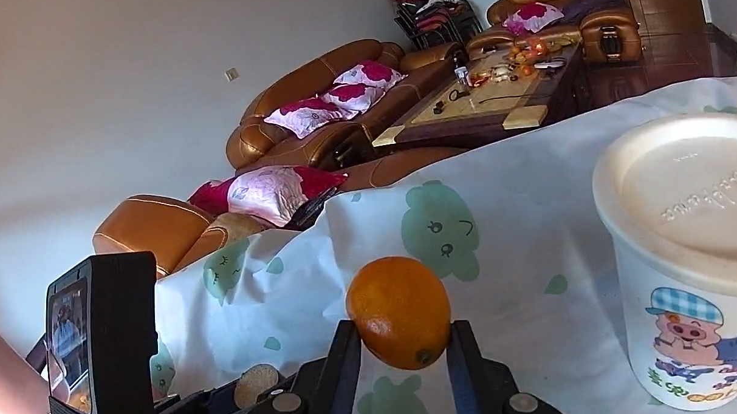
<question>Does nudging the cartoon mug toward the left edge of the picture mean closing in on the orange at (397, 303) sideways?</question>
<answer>Yes.</answer>
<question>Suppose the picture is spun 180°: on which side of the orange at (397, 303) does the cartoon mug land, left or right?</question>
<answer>Left.</answer>
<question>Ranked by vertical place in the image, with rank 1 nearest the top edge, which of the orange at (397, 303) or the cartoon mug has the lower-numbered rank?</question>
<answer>The cartoon mug.</answer>
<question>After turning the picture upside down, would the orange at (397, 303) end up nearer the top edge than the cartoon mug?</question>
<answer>Yes.</answer>
